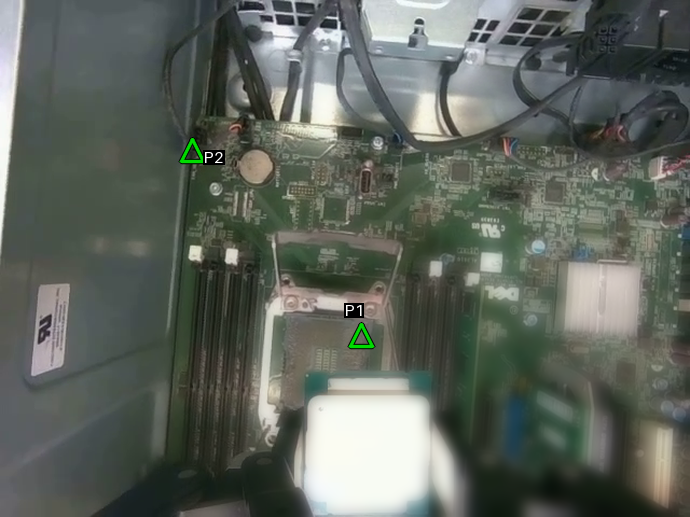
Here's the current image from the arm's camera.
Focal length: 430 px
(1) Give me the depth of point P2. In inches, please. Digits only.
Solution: 10.2
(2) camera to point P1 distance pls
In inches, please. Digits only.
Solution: 10.0
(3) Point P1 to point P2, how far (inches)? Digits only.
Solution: 6.0
